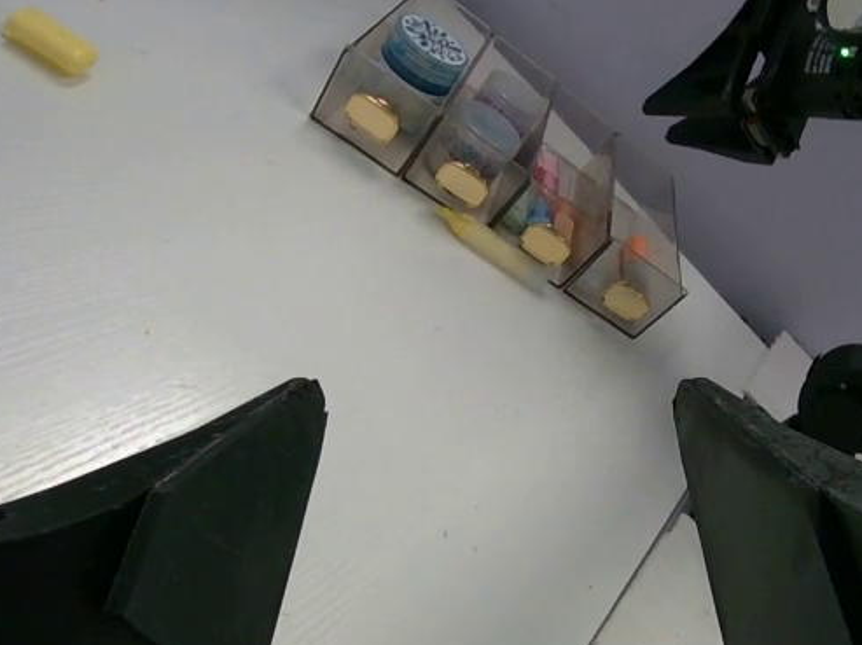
Query: if the hand moves 50 centimeters straight ahead, does it still fall short of the yellow eraser located at (x=32, y=27)
Result: no
Query: Which direction, left or right, aligns the end effector with the yellow eraser located at (x=32, y=27)? Tell me briefly.
Result: Left, no doubt.
